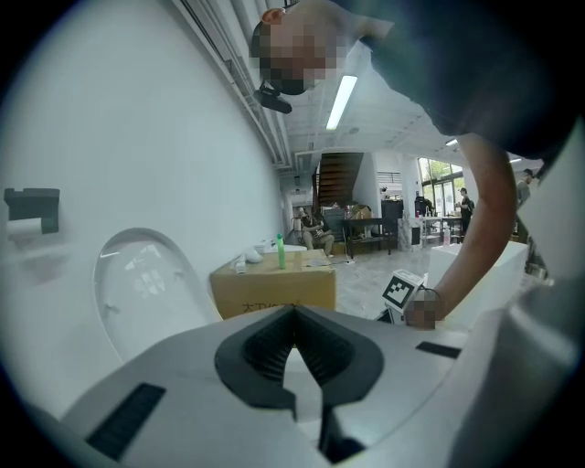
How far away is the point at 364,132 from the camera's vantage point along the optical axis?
2977 millimetres

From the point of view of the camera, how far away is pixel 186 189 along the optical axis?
0.69 meters

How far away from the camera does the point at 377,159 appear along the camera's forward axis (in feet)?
11.97

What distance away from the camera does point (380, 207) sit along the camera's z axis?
346.7 cm

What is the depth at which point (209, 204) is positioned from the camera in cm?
94.0

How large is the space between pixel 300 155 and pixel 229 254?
4.43 meters

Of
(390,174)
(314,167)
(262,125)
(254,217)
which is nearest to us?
(254,217)

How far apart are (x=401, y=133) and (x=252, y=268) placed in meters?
4.99

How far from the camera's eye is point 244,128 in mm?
1758

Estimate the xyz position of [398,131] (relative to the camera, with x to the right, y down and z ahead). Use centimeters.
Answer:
(293.7, -291.3, 267.4)

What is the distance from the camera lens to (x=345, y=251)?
3720 millimetres

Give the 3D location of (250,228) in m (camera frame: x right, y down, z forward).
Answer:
(-0.549, -0.101, 1.737)

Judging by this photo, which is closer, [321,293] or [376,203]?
[321,293]

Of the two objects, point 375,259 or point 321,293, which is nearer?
point 321,293

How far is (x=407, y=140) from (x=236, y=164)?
16.252 ft

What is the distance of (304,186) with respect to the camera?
4967mm

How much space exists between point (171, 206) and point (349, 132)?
13.883ft
